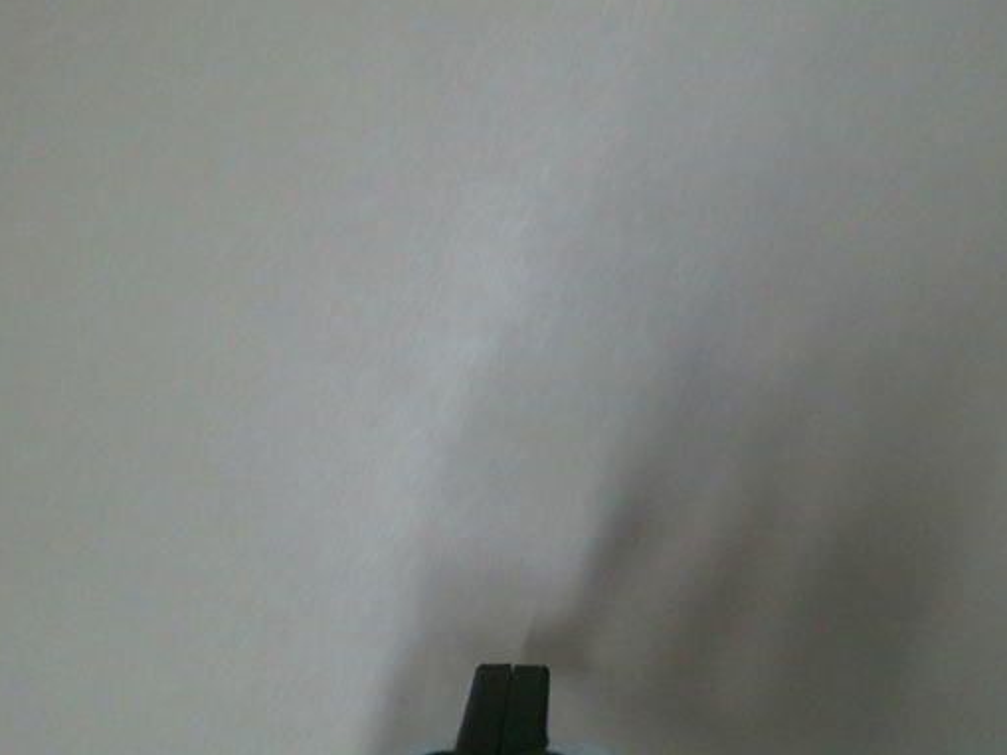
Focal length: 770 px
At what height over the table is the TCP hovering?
0.7 inches.
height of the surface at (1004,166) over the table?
0.0 inches.
